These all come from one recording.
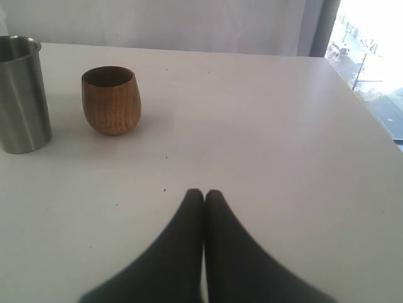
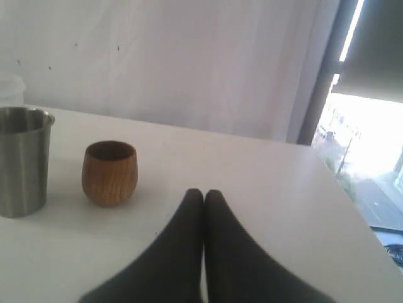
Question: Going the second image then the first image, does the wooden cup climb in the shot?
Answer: Yes.

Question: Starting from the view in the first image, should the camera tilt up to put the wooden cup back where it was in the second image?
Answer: Yes.

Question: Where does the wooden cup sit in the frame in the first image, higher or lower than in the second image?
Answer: Higher.

